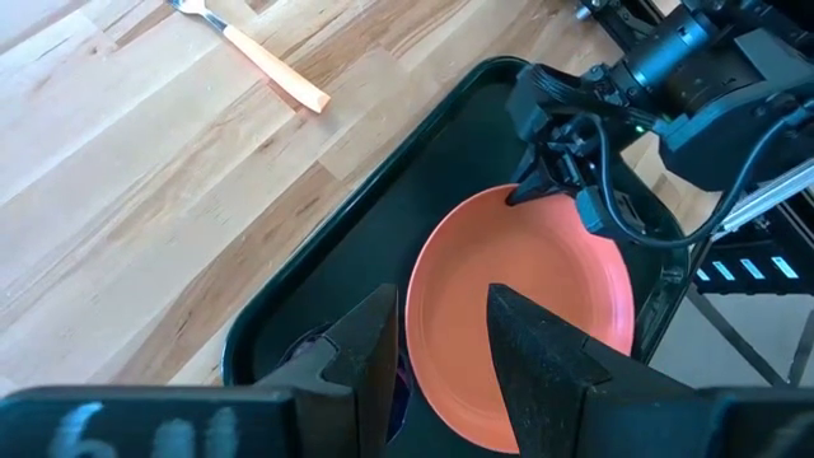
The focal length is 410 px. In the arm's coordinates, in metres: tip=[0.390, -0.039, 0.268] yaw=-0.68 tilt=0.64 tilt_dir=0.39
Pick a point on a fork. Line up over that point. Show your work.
Fork: pixel (295, 84)
Going straight down, the gripper lands at: (319, 312)
Error right in the picture ≈ -0.032 m
Error up in the picture ≈ 0.207 m
Picture right, in the arm's axes = (cos(yaw), sin(yaw)) = (cos(-0.68), sin(-0.68)) = (0.778, -0.629)
Picture up, in the arm's axes = (-sin(yaw), cos(yaw)) = (0.629, 0.778)
Move = error right * picture right + error up * picture up = -0.032 * (0.778, -0.629) + 0.207 * (0.629, 0.778) = (0.105, 0.181) m
New position = tip + move = (0.390, -0.039) + (0.105, 0.181) = (0.495, 0.142) m
Length of the move = sqrt(0.105^2 + 0.181^2) = 0.209 m
Lined up to begin with (within 0.02 m)? 0.209 >= 0.02, so no
